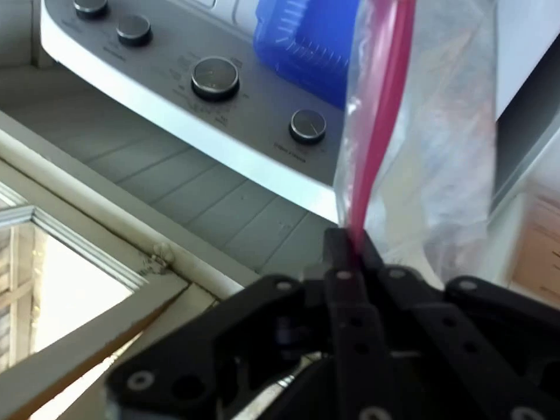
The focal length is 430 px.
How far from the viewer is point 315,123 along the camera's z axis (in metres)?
0.586

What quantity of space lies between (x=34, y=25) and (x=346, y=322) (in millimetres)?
1072

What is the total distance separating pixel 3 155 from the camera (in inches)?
30.11

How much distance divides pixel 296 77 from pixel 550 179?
0.385 meters

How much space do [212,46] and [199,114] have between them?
13.0 centimetres

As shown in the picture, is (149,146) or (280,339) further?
(149,146)

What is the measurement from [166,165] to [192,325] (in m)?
0.881

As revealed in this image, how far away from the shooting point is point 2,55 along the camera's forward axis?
35.12 inches

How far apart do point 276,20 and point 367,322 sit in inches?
24.13

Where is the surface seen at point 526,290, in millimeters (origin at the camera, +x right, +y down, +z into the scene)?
(283, 93, 503)

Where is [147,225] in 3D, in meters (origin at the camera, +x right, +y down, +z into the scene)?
(-0.219, 0.026, 0.702)

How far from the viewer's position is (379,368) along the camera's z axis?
0.268ft

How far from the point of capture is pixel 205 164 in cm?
100.1

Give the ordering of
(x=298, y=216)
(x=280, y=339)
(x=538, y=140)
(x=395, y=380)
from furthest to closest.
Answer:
1. (x=298, y=216)
2. (x=538, y=140)
3. (x=280, y=339)
4. (x=395, y=380)

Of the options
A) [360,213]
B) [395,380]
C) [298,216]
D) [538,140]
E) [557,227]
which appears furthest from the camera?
[298,216]

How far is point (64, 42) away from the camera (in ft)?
2.059

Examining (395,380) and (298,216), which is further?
(298,216)

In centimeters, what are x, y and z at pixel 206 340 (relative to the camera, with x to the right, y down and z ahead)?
(-1.7, 3.0, 9.6)

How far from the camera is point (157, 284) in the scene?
65.1cm

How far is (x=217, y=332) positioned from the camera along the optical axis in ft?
0.324

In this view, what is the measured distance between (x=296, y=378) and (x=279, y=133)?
52.3cm

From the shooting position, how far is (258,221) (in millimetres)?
907

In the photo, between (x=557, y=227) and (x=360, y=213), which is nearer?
(x=360, y=213)
